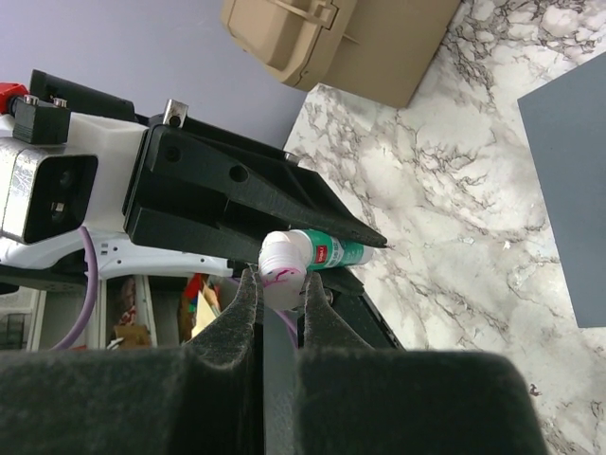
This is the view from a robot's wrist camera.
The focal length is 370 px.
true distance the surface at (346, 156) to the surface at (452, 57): 20.8 centimeters
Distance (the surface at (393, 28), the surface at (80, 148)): 35.6 centimeters
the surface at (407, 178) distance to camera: 47.9 centimeters
